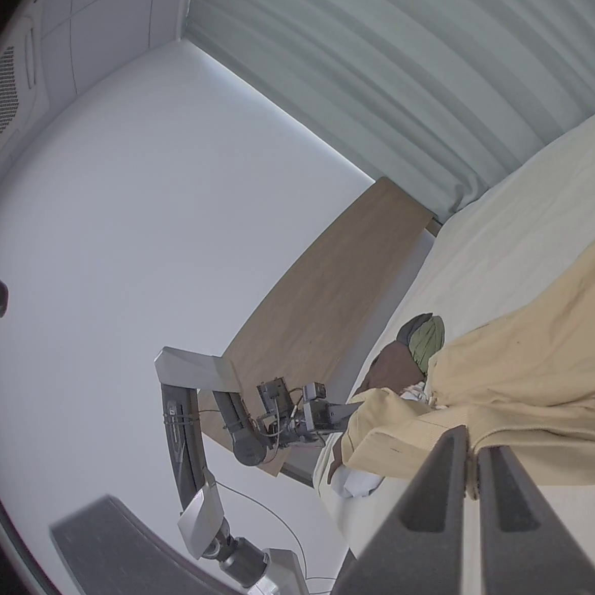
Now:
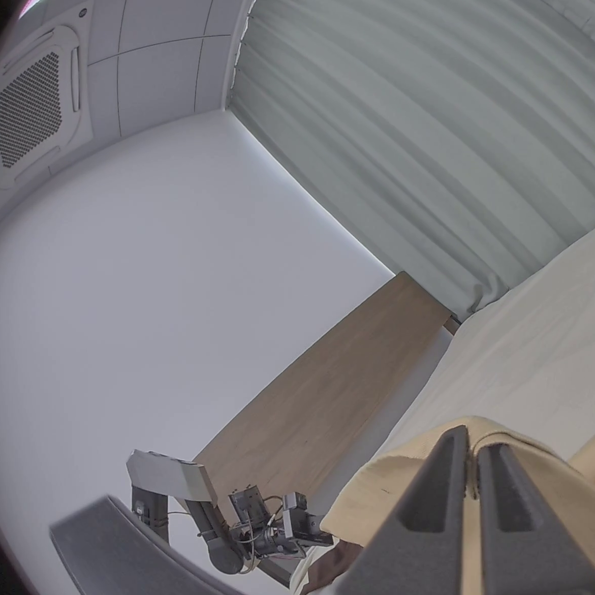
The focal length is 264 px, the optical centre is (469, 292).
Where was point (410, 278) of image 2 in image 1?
[392, 183]
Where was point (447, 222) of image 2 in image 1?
[428, 124]
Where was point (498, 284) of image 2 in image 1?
[478, 183]
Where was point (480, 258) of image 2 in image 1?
[461, 158]
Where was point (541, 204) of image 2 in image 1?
[521, 105]
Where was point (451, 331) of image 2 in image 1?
[433, 232]
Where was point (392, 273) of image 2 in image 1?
[372, 180]
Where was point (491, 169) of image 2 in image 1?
[473, 70]
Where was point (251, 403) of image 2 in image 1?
[253, 314]
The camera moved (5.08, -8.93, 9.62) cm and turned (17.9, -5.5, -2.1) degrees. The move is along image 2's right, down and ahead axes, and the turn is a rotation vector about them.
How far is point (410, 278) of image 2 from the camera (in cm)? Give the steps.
Match in image 1: (392, 183)
Lens distortion: too large to triangulate
Depth ≈ 152.3 cm
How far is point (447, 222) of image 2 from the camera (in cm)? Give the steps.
Match in image 1: (428, 124)
Lens distortion: too large to triangulate
Depth ≈ 123.9 cm
